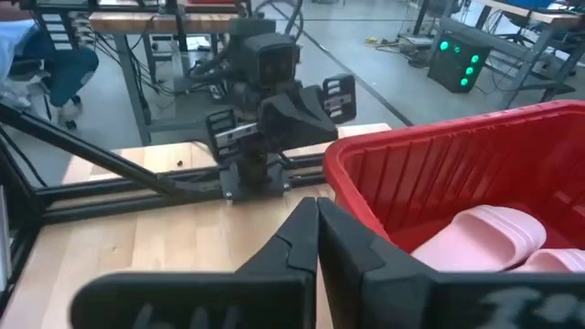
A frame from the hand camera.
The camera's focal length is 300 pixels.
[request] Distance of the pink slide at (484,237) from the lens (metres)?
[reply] 0.45m
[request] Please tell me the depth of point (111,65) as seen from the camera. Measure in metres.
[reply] 2.83m
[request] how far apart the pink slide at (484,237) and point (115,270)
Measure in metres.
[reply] 0.55m
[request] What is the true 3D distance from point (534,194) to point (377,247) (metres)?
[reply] 0.62m
